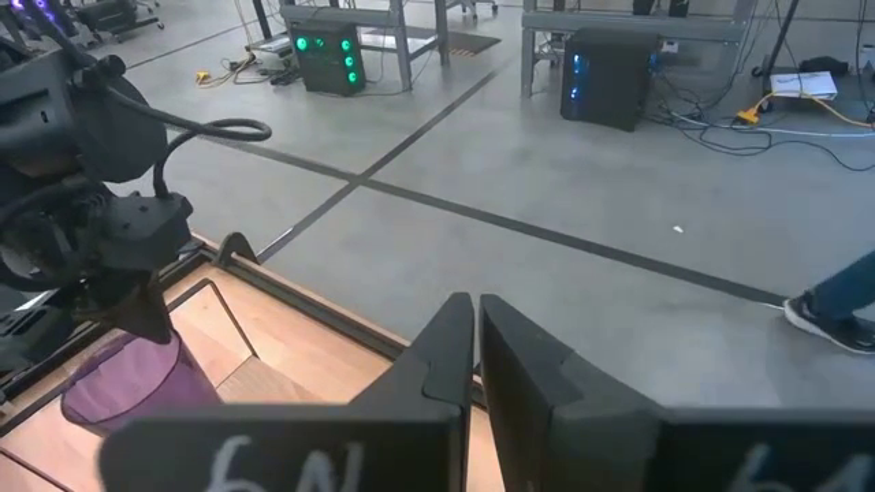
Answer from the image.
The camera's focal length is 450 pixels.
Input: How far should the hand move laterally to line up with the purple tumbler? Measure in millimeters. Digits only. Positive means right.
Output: -263
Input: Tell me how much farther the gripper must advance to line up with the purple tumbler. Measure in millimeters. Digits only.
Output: 219
